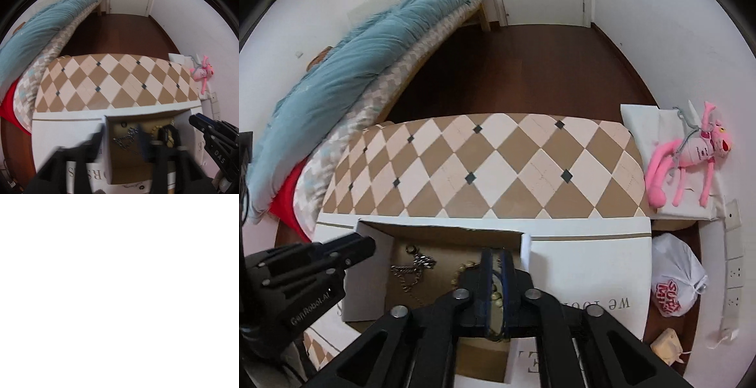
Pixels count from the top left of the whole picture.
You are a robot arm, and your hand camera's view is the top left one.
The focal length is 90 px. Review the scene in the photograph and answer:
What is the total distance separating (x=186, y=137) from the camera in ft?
0.509

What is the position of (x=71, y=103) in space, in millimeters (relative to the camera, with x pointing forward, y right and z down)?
(211, -123, 6)

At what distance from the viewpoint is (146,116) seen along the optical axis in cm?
17.0

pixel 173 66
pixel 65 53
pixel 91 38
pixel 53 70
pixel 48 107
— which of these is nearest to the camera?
pixel 48 107

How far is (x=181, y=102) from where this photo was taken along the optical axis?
9.08 inches

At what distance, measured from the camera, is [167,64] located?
27.1 cm

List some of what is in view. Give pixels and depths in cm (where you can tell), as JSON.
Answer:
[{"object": "larger white box", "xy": [63, 128], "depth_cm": 19.0}, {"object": "small open cardboard box", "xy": [127, 168], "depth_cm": 17.0}, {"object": "black ring", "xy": [123, 124]}, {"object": "beaded gold bracelet", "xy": [157, 129]}, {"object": "silver chain", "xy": [127, 140]}]

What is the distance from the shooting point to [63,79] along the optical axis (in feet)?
0.757

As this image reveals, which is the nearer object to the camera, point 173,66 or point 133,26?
point 173,66

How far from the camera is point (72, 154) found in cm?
6.3

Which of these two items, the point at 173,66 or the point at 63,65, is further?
the point at 173,66

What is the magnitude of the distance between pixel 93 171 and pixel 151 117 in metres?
0.187

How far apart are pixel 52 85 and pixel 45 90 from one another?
0.028 metres

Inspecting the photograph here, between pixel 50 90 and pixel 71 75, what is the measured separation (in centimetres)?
8.1

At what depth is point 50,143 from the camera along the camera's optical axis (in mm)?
173

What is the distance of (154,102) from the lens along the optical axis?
0.738ft

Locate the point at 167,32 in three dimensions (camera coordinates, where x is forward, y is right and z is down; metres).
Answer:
(0.976, 0.725, -1.064)

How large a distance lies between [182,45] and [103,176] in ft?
4.244
